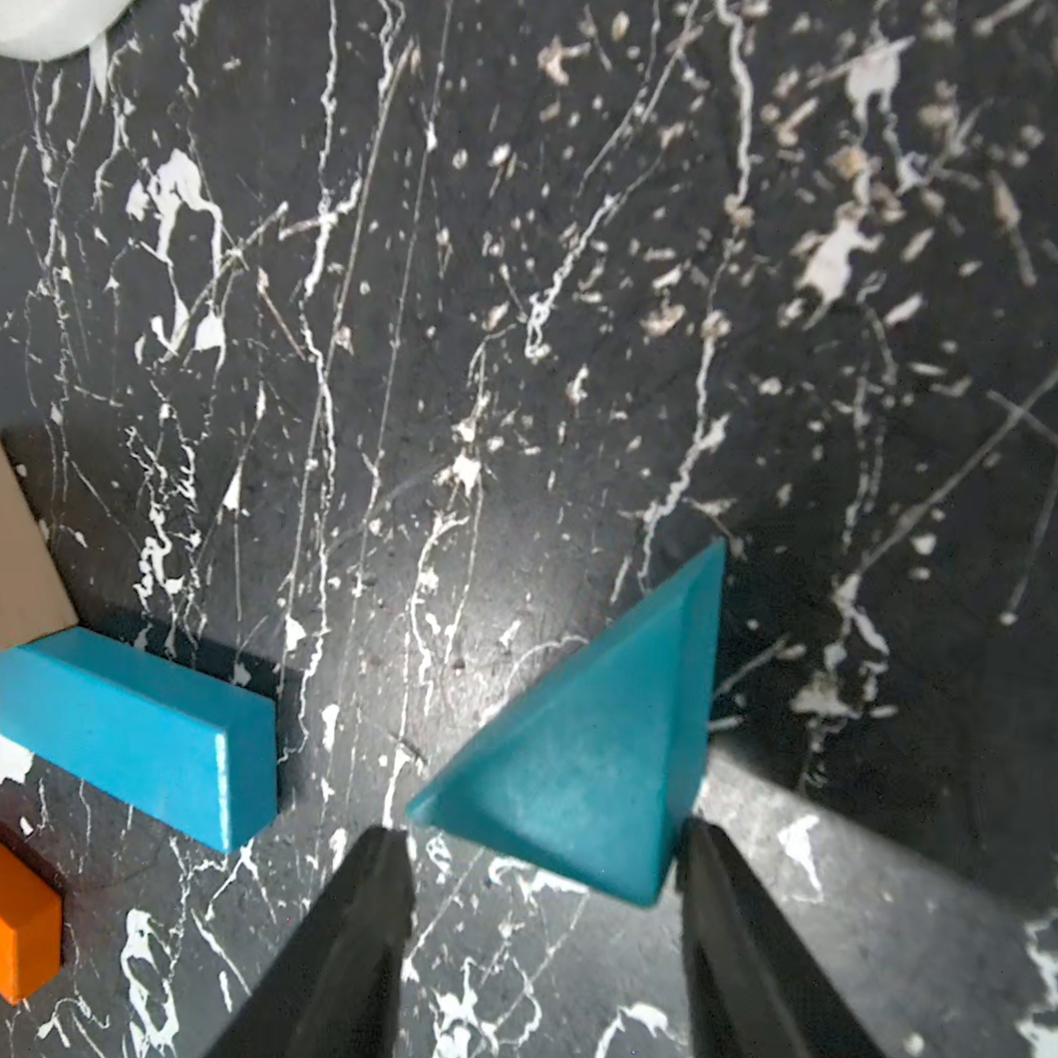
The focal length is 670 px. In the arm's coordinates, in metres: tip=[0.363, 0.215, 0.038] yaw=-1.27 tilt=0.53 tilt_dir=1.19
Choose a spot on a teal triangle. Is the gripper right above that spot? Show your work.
Teal triangle: at (587, 754)
Going straight down, the gripper lands at: (614, 759)
Error right in the image ≈ 0.008 m (as if seen from straight overhead; perspective puts the point's pixel left of the landing spot)
Error up in the image ≈ 0.020 m
Image right, in the arm's axes = (cos(yaw), sin(yaw)) = (cos(-1.27), sin(-1.27)) = (0.296, -0.955)
Image up, in the arm's axes = (-sin(yaw), cos(yaw)) = (0.955, 0.296)
Move = error right * image right + error up * image up = 0.008 * (0.296, -0.955) + 0.020 * (0.955, 0.296) = (0.021, -0.002) m
Target = tip + move = (0.363, 0.215) + (0.021, -0.002) = (0.384, 0.213) m
Length of the move = sqrt(0.021^2 + (-0.002)^2) = 0.021 m
Lined up (within 0.02 m)? 0.021 >= 0.02, so no
